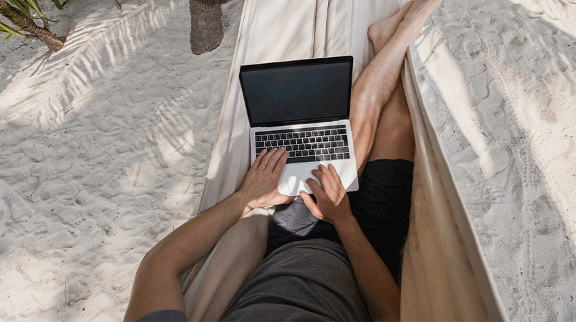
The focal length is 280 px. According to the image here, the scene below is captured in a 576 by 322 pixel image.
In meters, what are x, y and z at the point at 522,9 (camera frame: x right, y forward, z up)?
(1.30, 1.54, 0.84)

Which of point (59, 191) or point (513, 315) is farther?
point (59, 191)

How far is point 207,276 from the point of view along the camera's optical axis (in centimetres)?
82

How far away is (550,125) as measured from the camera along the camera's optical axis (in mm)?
1290

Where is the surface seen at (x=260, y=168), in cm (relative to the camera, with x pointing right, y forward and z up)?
(-9, 96, -3)

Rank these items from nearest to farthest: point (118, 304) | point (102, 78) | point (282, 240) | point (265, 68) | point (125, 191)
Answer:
1. point (265, 68)
2. point (282, 240)
3. point (118, 304)
4. point (125, 191)
5. point (102, 78)

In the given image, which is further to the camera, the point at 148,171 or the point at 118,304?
the point at 148,171

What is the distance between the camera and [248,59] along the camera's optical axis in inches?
45.0

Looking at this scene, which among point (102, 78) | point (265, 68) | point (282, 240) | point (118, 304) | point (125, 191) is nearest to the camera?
point (265, 68)

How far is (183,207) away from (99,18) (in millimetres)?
1504

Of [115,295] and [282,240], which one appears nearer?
[282,240]

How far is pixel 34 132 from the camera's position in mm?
1550

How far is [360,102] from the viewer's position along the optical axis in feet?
3.41

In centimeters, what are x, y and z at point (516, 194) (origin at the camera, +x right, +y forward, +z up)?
(97, 117, -14)

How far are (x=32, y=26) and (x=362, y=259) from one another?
2.18 meters

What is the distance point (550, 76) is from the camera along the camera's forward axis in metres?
1.38

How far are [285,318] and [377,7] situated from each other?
4.44ft

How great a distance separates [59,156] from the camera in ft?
4.88

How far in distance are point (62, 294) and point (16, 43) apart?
177 cm

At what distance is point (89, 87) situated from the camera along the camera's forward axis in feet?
5.45

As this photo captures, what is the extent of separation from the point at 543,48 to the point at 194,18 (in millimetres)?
1891

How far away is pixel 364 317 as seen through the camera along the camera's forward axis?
741 millimetres

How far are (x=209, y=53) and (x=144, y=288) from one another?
4.63ft
